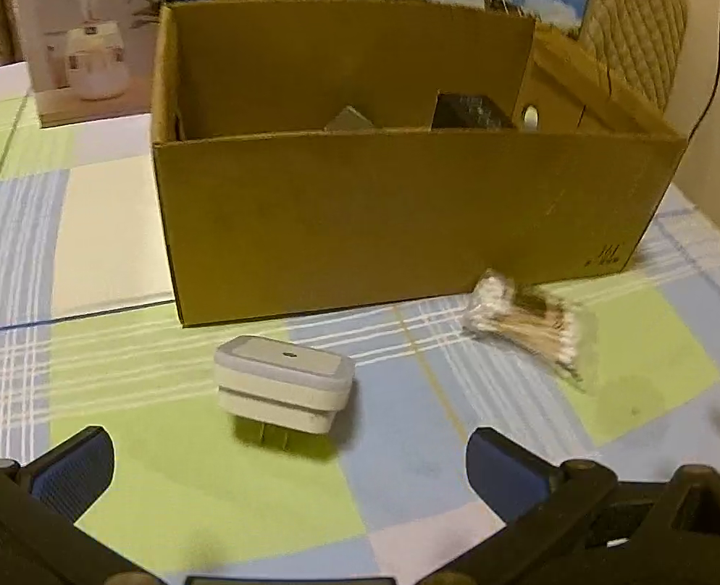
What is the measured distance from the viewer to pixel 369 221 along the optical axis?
0.28 metres

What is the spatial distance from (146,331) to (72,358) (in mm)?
48

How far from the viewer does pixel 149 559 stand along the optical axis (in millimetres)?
212

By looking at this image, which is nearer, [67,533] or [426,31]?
[67,533]

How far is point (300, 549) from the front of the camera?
0.750 ft

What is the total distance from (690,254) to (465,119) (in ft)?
0.84

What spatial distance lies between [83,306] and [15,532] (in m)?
0.28

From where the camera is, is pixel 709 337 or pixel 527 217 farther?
pixel 709 337

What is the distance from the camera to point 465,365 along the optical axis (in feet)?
1.04

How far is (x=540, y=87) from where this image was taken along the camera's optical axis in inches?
17.97

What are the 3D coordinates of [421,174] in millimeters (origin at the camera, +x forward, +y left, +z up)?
(267, -32, 59)

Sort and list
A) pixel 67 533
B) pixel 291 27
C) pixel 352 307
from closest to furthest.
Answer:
pixel 67 533 → pixel 352 307 → pixel 291 27

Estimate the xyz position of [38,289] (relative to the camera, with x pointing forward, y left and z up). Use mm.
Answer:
(312, 211, 3)

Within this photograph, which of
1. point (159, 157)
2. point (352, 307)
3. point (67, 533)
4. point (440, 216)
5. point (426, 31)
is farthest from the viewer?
point (426, 31)

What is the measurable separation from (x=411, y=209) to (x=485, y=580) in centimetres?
23.7

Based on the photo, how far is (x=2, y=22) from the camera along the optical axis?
1072 mm

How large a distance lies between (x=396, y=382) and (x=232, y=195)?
0.451 ft

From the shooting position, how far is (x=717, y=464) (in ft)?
0.93

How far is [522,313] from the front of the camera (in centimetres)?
32.3

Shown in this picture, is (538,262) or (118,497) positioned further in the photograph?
(538,262)

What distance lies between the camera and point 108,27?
0.40m

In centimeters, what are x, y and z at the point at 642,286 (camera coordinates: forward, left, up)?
(39.2, -22.8, 0.6)

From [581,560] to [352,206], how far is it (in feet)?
0.74
